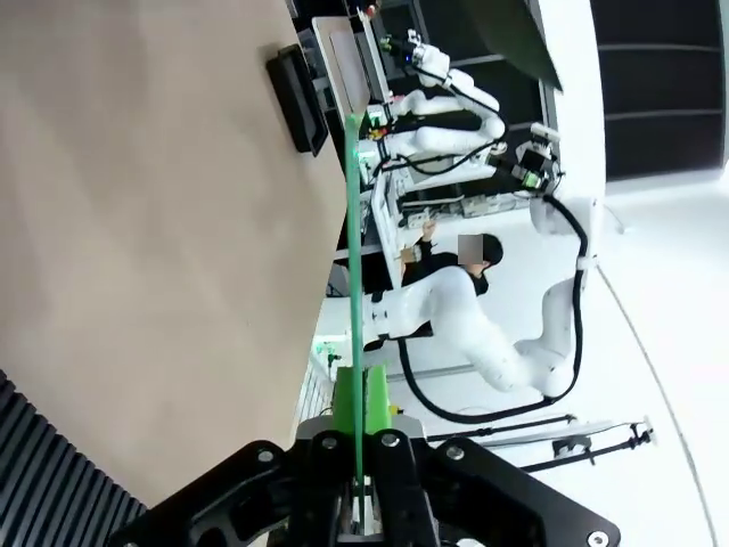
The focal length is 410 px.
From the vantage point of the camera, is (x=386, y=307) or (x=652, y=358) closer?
(x=386, y=307)

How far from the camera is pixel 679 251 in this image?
138.08 inches

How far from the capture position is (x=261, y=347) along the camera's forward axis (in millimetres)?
444

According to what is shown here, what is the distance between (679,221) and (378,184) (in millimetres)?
4006

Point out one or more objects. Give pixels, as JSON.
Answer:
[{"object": "PCB", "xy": [354, 286]}]

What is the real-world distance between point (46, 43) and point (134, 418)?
267 mm

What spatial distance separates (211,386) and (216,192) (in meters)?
0.20

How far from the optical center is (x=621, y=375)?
2743 millimetres

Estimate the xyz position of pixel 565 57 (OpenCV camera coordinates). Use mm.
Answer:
(2235, -2460, 3744)

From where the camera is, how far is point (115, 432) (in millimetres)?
220

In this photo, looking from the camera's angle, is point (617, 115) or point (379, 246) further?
point (617, 115)

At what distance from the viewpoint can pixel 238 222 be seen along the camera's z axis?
17.34 inches

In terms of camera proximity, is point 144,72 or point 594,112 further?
point 594,112

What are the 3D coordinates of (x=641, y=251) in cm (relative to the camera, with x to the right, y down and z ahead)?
(295.9, -30.1, 370.9)

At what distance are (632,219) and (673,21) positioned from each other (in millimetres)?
2544

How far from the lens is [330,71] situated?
158.9 cm

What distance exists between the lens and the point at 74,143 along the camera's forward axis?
219mm

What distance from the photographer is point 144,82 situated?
0.30 metres
